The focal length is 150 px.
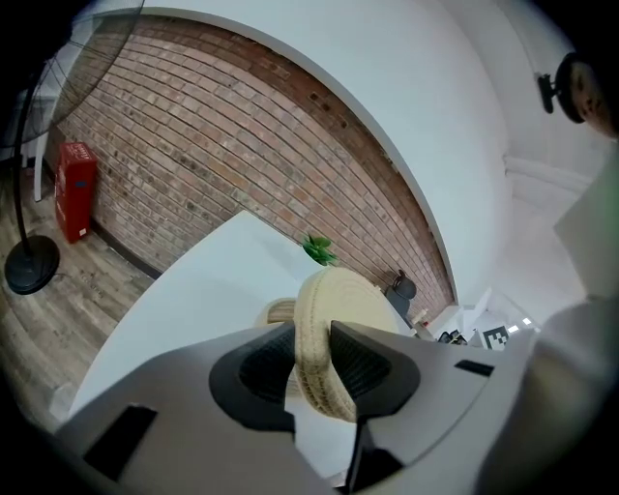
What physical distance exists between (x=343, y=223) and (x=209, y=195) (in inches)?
28.42

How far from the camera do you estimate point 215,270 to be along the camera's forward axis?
0.922ft

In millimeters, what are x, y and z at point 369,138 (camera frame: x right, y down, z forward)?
(302, -579, 622)

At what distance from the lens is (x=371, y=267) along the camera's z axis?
1017mm

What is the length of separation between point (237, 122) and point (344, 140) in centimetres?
50.9

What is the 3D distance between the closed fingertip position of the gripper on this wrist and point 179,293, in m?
0.237

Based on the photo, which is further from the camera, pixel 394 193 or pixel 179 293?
pixel 394 193

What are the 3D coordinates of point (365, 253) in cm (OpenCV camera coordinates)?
(35.8, 2.7, 94.6)

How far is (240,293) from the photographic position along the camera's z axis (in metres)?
0.284

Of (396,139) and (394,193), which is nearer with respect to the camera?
(396,139)

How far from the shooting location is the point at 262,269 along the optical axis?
40.9 cm

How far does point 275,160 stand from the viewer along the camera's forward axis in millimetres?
600

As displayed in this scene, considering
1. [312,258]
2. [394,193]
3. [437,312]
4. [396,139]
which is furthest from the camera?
[437,312]

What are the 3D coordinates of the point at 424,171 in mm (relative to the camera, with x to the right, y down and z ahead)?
(605, -422, 616)

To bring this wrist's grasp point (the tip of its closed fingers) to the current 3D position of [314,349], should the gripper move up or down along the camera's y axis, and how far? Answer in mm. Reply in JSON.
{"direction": "down", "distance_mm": 25}

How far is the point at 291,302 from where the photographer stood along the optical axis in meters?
0.251

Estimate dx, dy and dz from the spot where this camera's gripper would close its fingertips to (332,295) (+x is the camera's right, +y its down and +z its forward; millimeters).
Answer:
(12, -9, 28)

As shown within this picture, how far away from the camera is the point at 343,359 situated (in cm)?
9.0

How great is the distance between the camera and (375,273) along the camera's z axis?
3.453 ft

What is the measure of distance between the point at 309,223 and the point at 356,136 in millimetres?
518

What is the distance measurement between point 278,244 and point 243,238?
179 millimetres

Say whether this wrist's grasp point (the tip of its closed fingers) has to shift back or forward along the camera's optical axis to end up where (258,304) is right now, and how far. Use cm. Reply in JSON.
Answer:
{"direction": "forward", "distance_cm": 18.9}

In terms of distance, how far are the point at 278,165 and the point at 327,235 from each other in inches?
17.64

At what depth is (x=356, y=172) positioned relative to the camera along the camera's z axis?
2.287 ft

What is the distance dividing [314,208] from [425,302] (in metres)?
1.842

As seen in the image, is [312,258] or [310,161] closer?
[312,258]

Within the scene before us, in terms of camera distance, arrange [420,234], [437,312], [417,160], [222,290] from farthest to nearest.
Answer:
[437,312] > [420,234] > [417,160] > [222,290]
